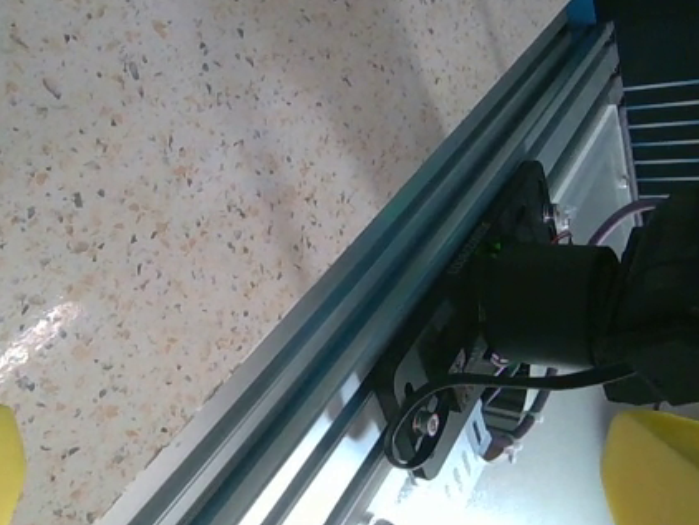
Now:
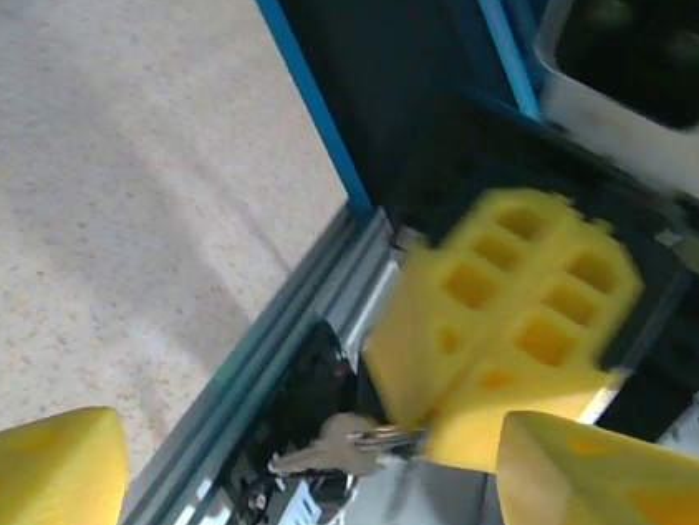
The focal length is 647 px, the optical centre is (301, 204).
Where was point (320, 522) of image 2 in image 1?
[488, 455]
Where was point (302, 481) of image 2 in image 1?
[479, 392]
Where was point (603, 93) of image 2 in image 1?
out of view
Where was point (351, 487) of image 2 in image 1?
[534, 409]
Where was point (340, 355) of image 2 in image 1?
[549, 216]
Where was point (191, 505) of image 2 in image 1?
[328, 414]
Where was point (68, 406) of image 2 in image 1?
[134, 206]
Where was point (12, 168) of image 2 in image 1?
out of view
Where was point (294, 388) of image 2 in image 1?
[494, 252]
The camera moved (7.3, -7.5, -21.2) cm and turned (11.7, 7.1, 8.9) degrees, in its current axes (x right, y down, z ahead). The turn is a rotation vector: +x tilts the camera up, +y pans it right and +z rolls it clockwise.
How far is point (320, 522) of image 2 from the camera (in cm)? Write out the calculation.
Match in image 1: (488, 455)
Lens distortion: small
With the camera's turn undone = (488, 455) rotated by (-11.7, -7.1, -8.9) degrees = (468, 581)
Shift in x = 468 - 320 = 148 px
Pixels from centre = 468 - 301 = 167 px
Depth = (focal length × move right - pixels from centre × move ahead) / shift = (647 × 7.3 - 167 × (-21.2)) / 148 = (4723.1 - (-3540.4)) / 148 = 8263.5 / 148 = 55.8 cm
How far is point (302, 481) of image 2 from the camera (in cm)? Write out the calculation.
Match in image 1: (479, 392)
Lens distortion: small
With the camera's turn undone = (479, 392) rotated by (-11.7, -7.1, -8.9) degrees = (444, 512)
Shift in x = 444 - 302 = 142 px
Pixels from centre = 444 - 301 = 143 px
Depth = (focal length × move right - pixels from centre × move ahead) / shift = (647 × 7.3 - 143 × (-21.2)) / 142 = (4723.1 - (-3031.6)) / 142 = 7754.7 / 142 = 54.6 cm
